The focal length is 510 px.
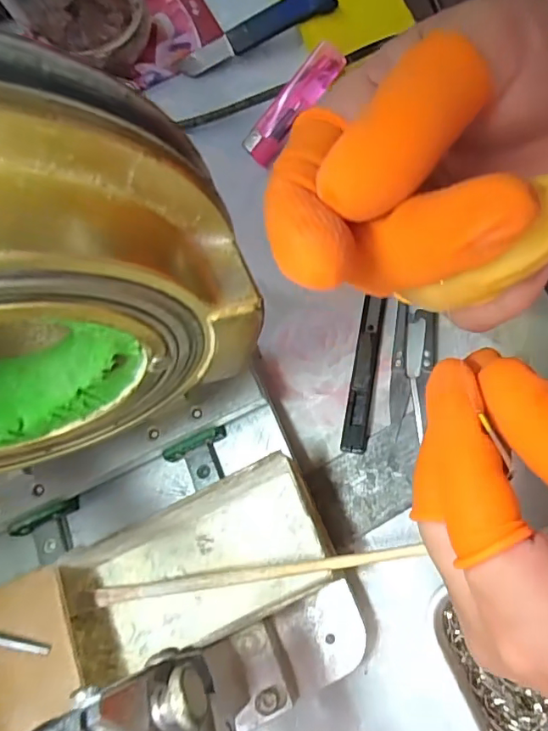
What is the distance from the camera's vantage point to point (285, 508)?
0.229 metres

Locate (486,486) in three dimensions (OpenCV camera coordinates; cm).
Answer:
(4.9, 2.8, 11.0)

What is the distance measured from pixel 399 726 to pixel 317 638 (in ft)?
0.175

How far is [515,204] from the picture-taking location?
90 mm

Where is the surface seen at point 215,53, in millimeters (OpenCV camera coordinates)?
(-33, -204, 348)

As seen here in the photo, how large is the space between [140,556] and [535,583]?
0.584ft

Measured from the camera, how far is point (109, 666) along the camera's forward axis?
0.224 m

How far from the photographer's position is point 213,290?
131mm

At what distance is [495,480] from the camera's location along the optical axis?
110mm

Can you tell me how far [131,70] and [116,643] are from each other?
33.9 cm

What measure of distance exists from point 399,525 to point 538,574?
0.140 meters

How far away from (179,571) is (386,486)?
3.83 inches

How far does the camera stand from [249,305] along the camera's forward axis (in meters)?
0.134

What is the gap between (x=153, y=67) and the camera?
36.1cm

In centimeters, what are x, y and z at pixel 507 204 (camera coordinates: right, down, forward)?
(4.5, -3.0, 9.0)

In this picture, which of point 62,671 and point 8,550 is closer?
point 62,671

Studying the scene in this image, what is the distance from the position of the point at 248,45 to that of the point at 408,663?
14.44 inches

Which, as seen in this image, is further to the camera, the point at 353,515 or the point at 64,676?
the point at 353,515

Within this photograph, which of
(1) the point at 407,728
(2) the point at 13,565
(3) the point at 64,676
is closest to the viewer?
(3) the point at 64,676

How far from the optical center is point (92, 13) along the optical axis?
34.9 cm

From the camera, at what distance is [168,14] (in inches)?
14.78

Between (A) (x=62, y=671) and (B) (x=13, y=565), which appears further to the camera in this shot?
(B) (x=13, y=565)

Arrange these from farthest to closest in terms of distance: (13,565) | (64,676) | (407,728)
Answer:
(13,565), (407,728), (64,676)
